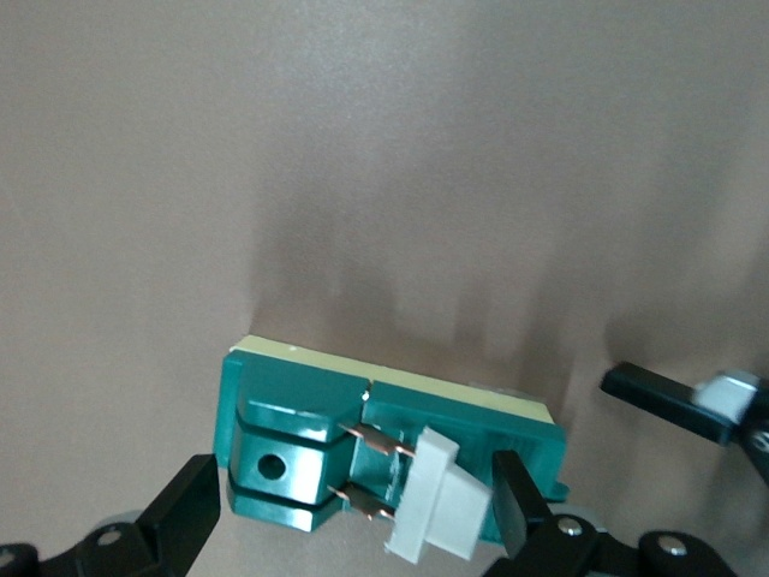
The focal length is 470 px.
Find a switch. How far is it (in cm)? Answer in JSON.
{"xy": [300, 422], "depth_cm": 13.8}
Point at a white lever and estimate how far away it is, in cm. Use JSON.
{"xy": [439, 512], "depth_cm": 13.3}
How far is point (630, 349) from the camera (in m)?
0.17
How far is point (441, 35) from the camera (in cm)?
15.6
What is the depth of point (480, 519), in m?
0.13
